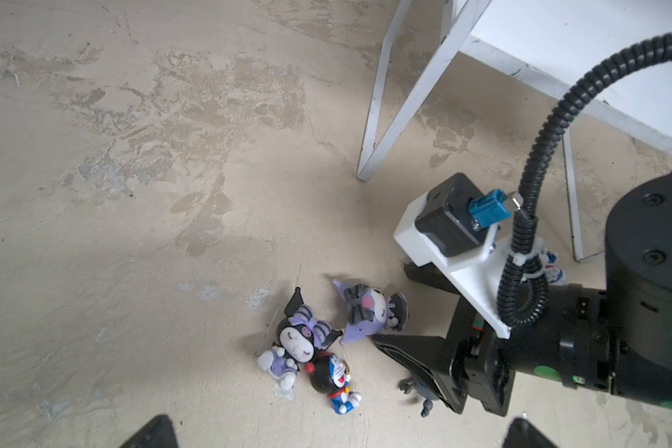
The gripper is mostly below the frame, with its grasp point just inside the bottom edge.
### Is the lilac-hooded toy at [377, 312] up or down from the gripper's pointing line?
Move the gripper down.

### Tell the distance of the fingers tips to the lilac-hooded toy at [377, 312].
Distance is 6.8 inches.

